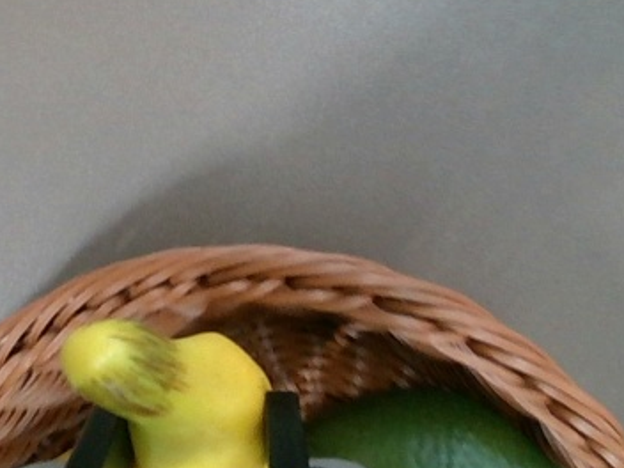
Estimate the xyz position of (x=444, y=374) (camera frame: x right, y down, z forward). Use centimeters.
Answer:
(4.1, 4.4, 22.5)

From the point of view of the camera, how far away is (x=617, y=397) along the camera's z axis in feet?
0.882

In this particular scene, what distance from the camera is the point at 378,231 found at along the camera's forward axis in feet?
0.843

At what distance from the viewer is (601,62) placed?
245 mm

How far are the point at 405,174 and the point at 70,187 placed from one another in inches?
4.94

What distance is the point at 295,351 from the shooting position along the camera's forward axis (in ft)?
0.785

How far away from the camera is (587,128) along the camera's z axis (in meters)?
0.249

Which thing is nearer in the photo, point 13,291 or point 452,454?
point 452,454

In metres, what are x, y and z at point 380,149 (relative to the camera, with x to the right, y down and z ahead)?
(0.024, -0.031, 0.251)

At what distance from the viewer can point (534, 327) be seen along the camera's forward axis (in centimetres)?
26.4

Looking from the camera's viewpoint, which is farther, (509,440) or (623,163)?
(623,163)

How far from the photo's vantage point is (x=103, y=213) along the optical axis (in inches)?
10.05

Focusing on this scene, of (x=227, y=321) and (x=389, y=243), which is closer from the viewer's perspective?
(x=227, y=321)

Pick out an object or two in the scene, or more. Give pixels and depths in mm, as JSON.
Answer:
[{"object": "banana", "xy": [174, 451], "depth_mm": 151}]

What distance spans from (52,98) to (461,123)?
15.1 cm

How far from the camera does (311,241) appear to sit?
0.258 m

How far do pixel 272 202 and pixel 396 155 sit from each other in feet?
0.159

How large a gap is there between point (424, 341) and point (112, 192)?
0.424ft
